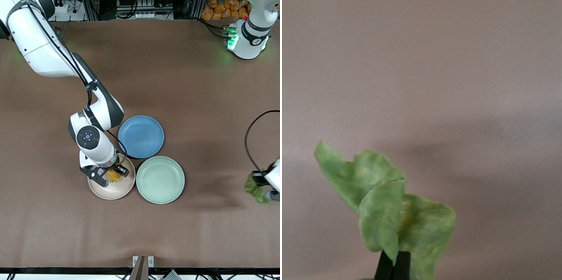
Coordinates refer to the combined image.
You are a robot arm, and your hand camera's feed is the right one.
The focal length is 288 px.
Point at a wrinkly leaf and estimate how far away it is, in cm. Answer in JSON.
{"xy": [388, 204], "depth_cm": 14.9}
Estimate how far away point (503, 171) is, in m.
0.329
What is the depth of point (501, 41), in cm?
31.9
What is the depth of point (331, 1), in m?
0.307
